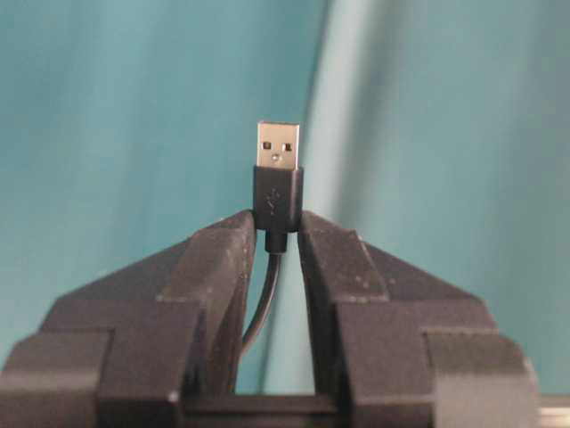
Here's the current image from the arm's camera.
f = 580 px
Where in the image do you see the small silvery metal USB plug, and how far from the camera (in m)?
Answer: 278,147, 0.15 m
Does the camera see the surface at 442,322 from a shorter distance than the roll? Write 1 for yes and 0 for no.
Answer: Not in view.
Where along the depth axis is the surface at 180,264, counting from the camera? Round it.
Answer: 0.10 m.
